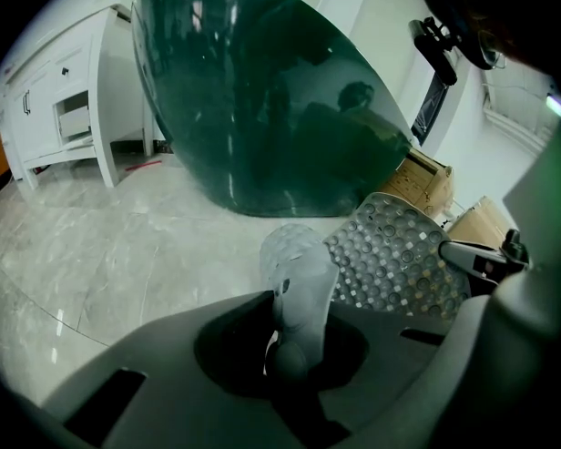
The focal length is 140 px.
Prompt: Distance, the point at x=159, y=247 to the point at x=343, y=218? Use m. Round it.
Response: 0.82 meters.

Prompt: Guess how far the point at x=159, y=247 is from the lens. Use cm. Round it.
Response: 29 centimeters.

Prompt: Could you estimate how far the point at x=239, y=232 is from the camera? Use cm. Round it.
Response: 43 centimeters.

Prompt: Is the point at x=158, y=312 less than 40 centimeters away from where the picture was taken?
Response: Yes.

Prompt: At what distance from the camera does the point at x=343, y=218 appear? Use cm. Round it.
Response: 74 centimeters.

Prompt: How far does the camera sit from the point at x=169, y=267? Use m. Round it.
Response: 0.27 meters.

